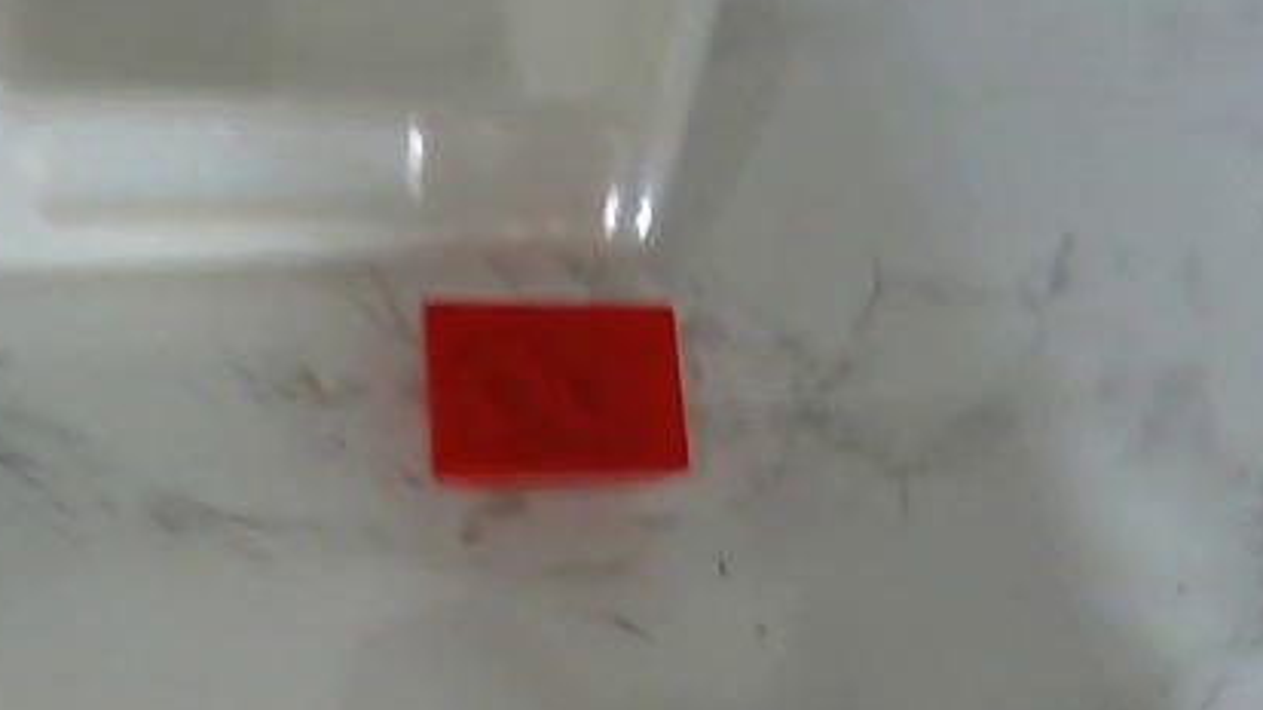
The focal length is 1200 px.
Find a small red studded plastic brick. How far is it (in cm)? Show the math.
Location: (555, 390)
Opposite edges: (423, 393), (683, 393)
Size in the image = 683 − 423 = 260 px
Physical size ≈ 4.8 cm
Distance = focal length × physical size / size in the image = 1200 × 4.8 / 260 = 22.2 cm
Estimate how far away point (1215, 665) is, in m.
0.267
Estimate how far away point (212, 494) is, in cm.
21.6
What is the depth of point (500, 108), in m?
0.197
